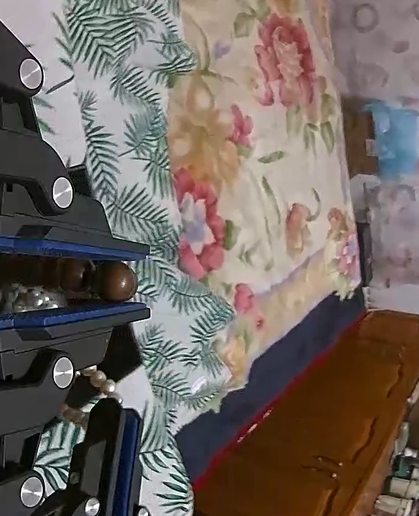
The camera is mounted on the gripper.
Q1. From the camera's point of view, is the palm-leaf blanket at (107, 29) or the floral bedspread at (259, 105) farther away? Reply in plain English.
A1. Comparing how far the floral bedspread at (259, 105) and the palm-leaf blanket at (107, 29) are from the camera, the farther is the floral bedspread.

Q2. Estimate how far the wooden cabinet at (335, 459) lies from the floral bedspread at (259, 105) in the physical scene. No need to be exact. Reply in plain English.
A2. The estimated distance from the wooden cabinet at (335, 459) to the floral bedspread at (259, 105) is 1.2 m.

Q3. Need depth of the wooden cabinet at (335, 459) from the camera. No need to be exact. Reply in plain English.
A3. The depth of the wooden cabinet at (335, 459) is 1.3 m.

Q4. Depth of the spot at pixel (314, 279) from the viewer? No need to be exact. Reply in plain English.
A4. From the look of it, the spot at pixel (314, 279) is 1.1 m from the camera.

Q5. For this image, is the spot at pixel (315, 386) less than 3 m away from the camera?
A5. Yep.

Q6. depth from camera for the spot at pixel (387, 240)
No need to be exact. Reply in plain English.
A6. Measured from the camera, the spot at pixel (387, 240) is 1.9 m away.

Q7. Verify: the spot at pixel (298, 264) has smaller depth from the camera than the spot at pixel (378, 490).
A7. Yep.

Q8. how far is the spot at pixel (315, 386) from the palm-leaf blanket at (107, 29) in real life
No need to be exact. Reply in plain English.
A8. The 3D distance between the palm-leaf blanket at (107, 29) and the spot at pixel (315, 386) comes to 1.6 m.

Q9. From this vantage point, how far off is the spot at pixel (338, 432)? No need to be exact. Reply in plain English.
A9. In this image, the depth of the spot at pixel (338, 432) is roughly 1.4 m.

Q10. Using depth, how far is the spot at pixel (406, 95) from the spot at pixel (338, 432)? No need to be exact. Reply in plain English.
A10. A straight line from the spot at pixel (406, 95) to the spot at pixel (338, 432) would be 1.6 m long.

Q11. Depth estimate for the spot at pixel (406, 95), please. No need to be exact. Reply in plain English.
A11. The camera depth at the spot at pixel (406, 95) is 1.6 m.

